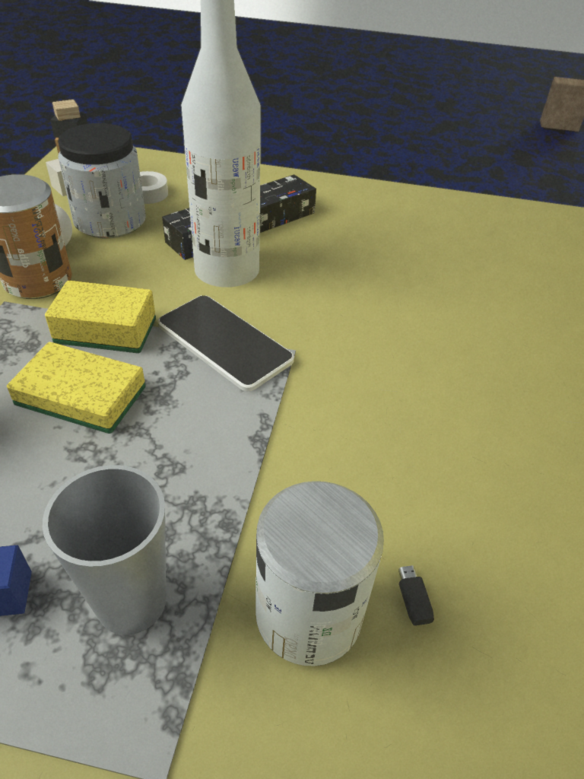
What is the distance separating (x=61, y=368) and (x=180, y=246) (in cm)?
24.0

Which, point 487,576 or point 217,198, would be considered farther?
point 217,198

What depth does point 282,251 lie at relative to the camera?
75.9 cm

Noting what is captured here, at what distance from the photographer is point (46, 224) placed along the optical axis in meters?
0.62

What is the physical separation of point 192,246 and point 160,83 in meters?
3.18

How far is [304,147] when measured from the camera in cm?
294.6

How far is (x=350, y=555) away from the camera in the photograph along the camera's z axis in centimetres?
34.5

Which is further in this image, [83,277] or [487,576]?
[83,277]

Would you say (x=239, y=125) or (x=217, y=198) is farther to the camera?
(x=217, y=198)

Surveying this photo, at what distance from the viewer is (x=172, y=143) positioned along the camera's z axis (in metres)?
2.91

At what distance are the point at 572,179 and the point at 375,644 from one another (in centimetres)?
293.3

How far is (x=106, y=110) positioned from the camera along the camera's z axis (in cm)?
314.8

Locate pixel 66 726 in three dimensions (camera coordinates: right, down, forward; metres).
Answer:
(-0.137, 0.204, 0.375)

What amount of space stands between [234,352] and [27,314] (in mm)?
228

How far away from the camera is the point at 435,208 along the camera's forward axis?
0.85m

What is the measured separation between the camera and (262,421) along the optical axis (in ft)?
1.82

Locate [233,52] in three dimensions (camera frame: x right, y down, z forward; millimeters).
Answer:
(-53, -302, 555)
